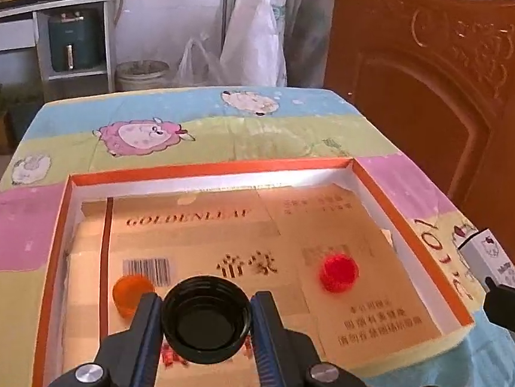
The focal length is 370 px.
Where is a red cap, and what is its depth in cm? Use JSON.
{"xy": [337, 272], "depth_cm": 27.3}
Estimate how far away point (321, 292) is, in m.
0.271
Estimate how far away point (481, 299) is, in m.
0.263
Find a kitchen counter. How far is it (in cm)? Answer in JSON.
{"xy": [1, 20], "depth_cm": 129.8}
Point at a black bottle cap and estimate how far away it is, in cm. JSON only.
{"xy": [207, 321], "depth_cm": 11.9}
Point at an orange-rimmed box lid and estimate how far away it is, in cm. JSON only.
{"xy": [408, 235], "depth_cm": 29.3}
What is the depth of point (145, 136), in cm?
47.8
